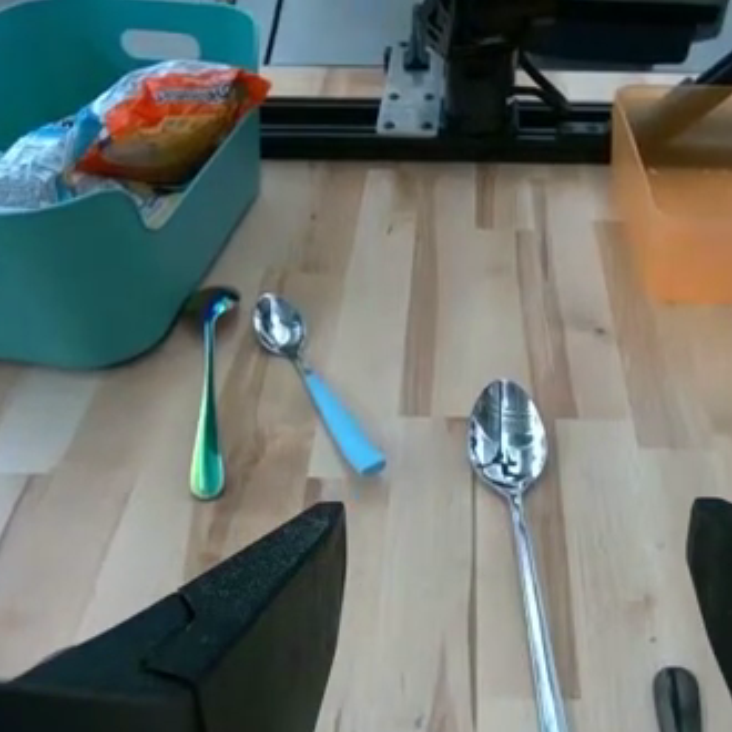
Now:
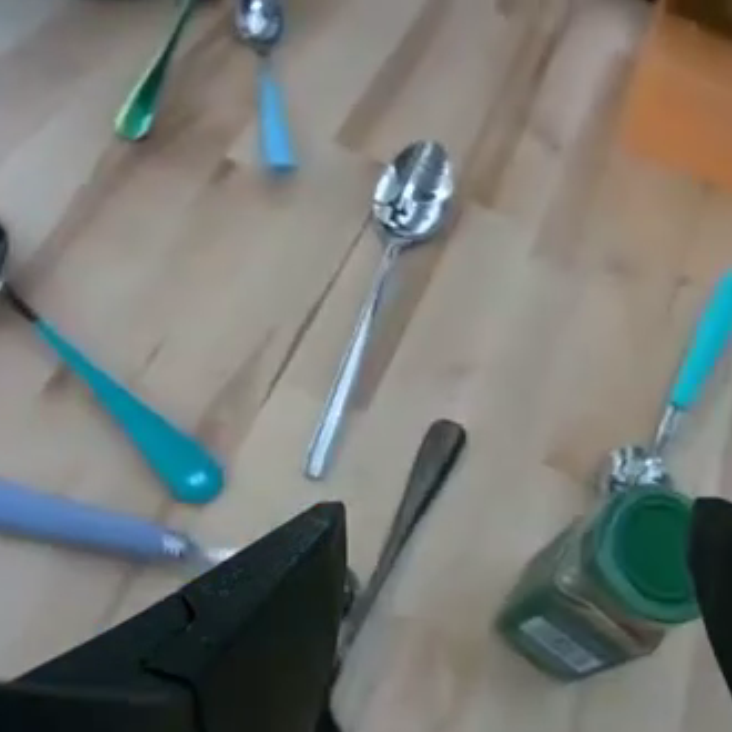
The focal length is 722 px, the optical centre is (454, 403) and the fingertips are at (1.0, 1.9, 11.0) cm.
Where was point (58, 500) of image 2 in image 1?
out of view
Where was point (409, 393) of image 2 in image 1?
[610, 654]
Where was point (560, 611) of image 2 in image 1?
out of view
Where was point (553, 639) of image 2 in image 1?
out of view
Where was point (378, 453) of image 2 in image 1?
out of view
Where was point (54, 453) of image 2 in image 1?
out of view
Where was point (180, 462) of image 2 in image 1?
out of view
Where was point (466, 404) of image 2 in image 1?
[672, 640]
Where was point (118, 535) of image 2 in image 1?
out of view
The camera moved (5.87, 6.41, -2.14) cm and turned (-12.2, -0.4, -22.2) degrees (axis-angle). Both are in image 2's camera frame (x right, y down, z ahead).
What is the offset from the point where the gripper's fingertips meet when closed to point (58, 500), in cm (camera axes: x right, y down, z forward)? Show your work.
In image 1: out of view, so can't triangulate
Depth ≈ 28.1 cm
Right of the camera ≈ -15.6 cm
Down from the camera ≈ 3.8 cm
From the fingertips = (right, down, depth) - fingertips = (-15.6, 3.8, 28.1) - (1.0, 1.9, 11.0) = (-16.6, 1.9, 17.1) cm
Between the fingers? no
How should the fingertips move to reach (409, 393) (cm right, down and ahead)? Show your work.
In image 1: (610, 654)
Lens distortion: small
With the camera's turn undone = (610, 654) rotated by (12.2, 0.4, 22.2) degrees = (534, 533)
Parallax in y = 533 - 393 = 140 px
Pixels from centre = 533 - 403 = 130 px
Depth = (focal length · move down - pixels from centre · move ahead) / parallax = (722 · 6.41 - 130 · (-2.14)) / 140 = (4628.02 - (-278.2)) / 140 = 4906.22 / 140 = 35.0 cm
Right of the camera = (x - centre x) · depth / focal length = (409 - 454) · 35.0 / 722 = -2.2 cm
Down from the camera = (y - centre y) · depth / focal length = (393 - 403) · 35.0 / 722 = -0.5 cm
From the fingertips = (right, down, depth) - fingertips = (-2.2, -0.5, 35.0) - (1.0, 1.9, 11.0) = (-3.2, -2.4, 24.0) cm
Between the fingers? no
